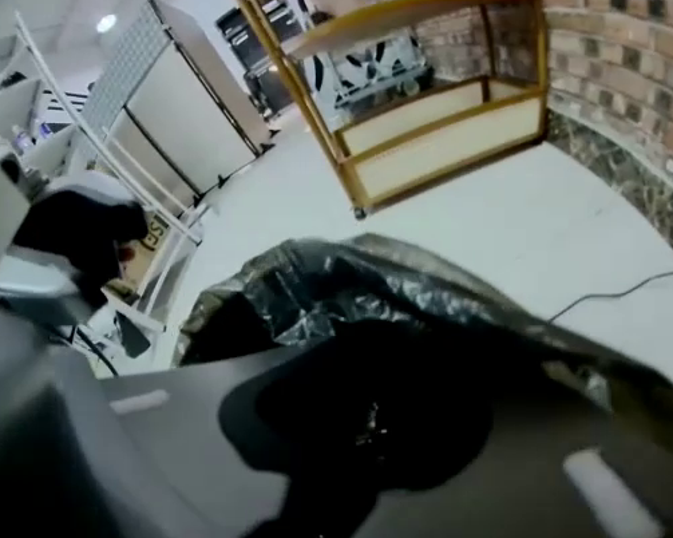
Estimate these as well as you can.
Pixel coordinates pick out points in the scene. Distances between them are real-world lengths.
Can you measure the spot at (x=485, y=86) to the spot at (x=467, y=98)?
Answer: 8.9 centimetres
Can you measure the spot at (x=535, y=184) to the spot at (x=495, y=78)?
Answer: 45.6 centimetres
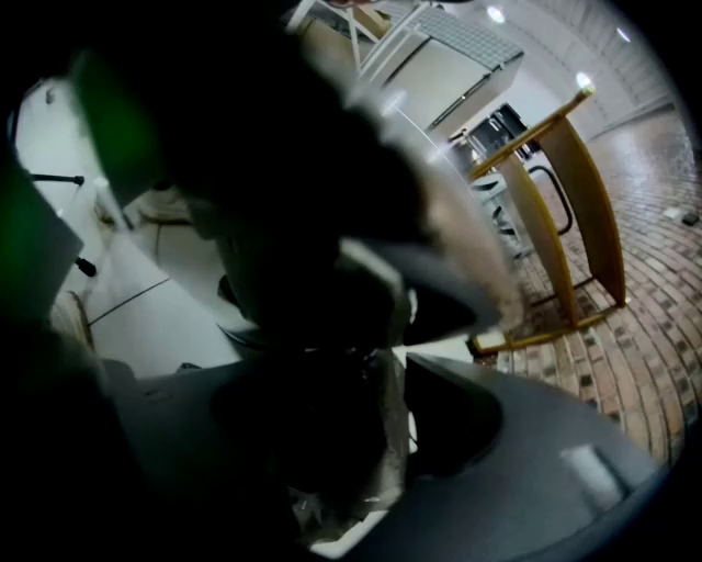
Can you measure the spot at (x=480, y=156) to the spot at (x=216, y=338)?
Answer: 560.5 centimetres
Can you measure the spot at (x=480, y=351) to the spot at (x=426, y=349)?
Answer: 37.9 centimetres
